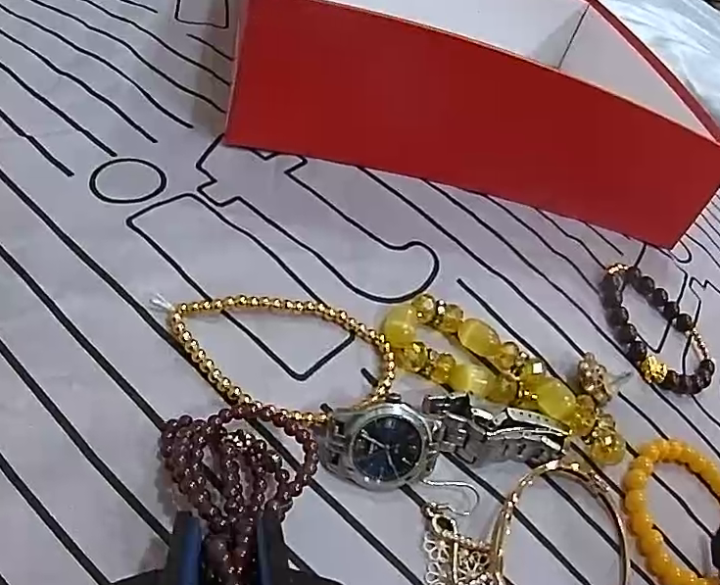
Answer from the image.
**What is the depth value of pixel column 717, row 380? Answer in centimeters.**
23.5 centimeters

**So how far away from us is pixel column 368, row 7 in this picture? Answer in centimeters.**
35.2 centimeters

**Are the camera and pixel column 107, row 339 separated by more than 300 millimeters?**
no

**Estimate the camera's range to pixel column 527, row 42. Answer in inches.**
14.9 inches

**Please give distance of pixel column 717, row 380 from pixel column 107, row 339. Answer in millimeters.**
246 millimeters

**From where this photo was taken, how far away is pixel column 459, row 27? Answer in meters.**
0.369 meters

